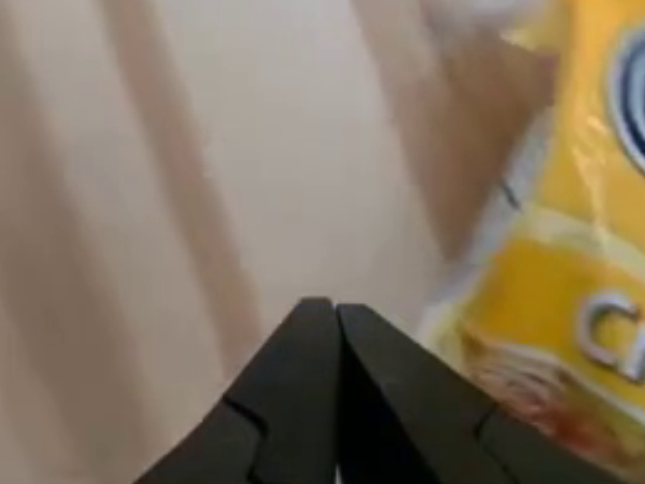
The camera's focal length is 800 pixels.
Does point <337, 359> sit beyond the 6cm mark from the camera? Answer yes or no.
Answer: Yes.
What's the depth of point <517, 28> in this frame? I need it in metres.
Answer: About 0.145m.
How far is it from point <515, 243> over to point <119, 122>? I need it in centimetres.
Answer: About 7.4cm.
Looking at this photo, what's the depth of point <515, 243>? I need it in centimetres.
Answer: About 10.7cm.
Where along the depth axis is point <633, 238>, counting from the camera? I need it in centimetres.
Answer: About 10.6cm.
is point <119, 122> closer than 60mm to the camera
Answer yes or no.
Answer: No.
